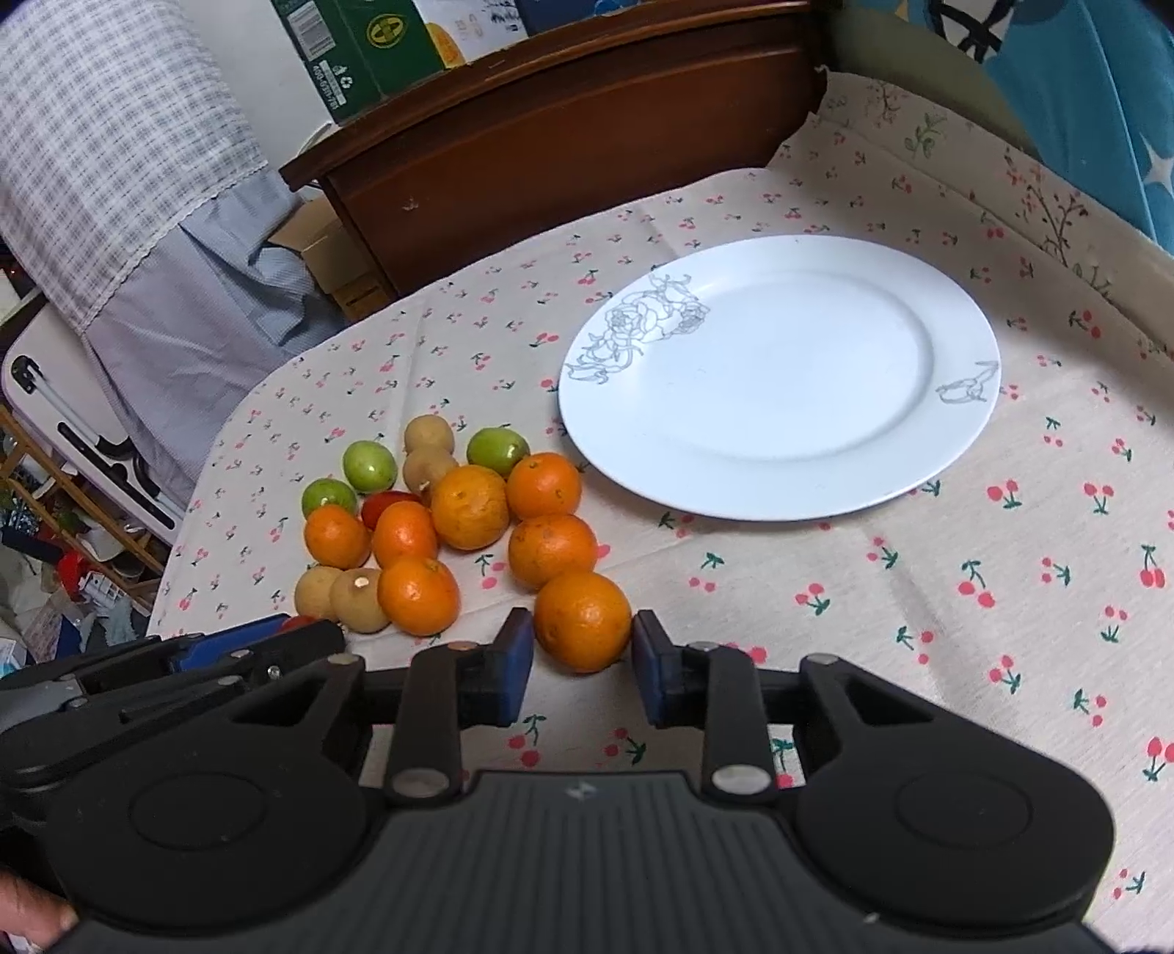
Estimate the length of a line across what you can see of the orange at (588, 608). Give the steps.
Physical size ≈ 2.8 cm
Edge pixels: (557, 661), (607, 578)
Size in pixels = √((607 - 557)² + (661 - 578)²) = 97 px
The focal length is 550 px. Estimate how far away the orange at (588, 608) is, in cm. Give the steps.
Depth = focal length × physical size / size in pixels = 550 × 2.8 / 97 = 15.9 cm
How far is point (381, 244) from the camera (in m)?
0.454
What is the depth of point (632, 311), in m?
0.283
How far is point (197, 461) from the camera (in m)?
0.616
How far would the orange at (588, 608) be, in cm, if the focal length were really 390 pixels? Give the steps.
Depth = focal length × physical size / size in pixels = 390 × 2.8 / 97 = 11.3 cm
